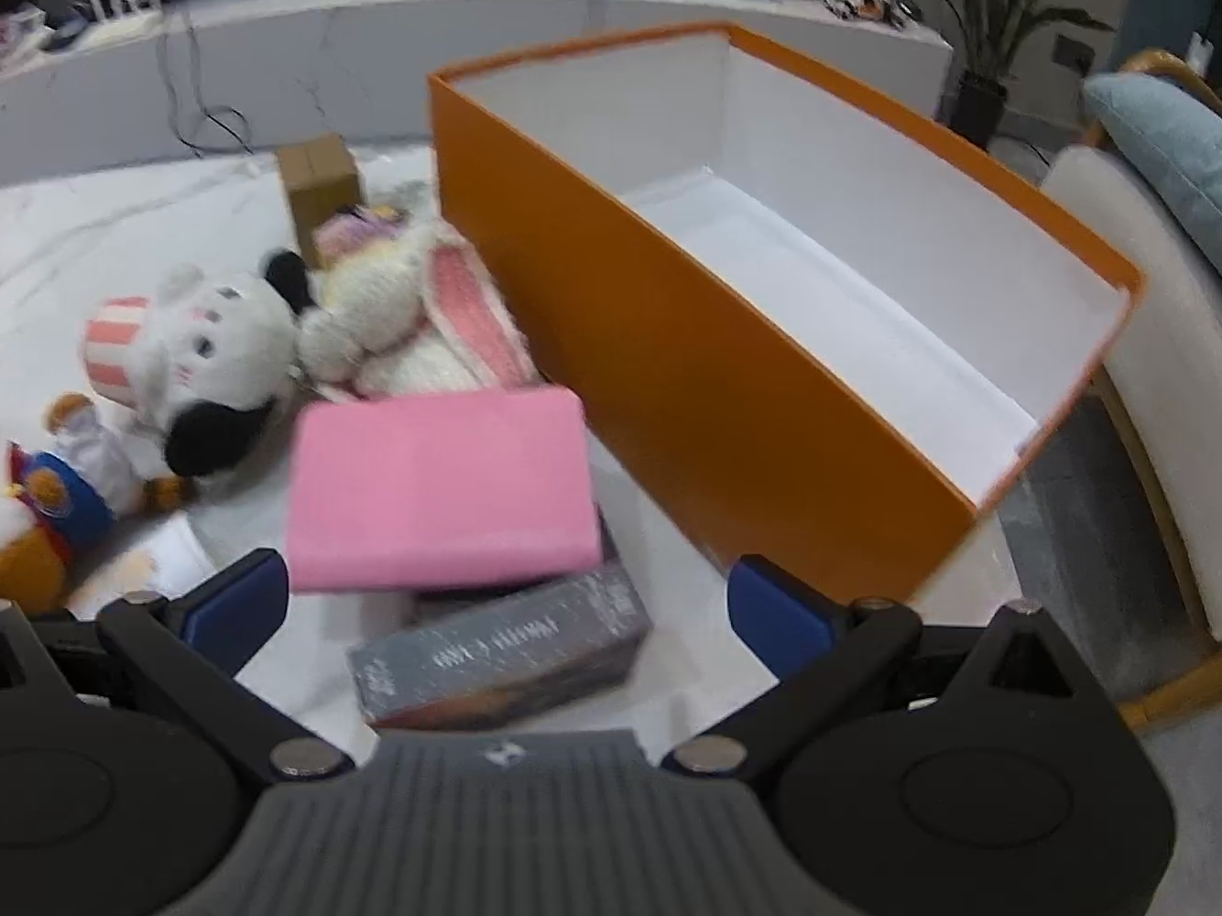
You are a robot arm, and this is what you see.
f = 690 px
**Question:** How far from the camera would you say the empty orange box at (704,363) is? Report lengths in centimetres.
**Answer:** The camera is 21.2 cm from the empty orange box at (704,363).

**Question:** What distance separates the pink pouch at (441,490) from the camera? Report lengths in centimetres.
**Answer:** Close to 22.0 cm.

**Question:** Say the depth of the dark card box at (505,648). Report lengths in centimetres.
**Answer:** The camera is 18.3 cm from the dark card box at (505,648).

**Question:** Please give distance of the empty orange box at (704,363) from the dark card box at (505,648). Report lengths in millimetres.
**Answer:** Approximately 106 mm.

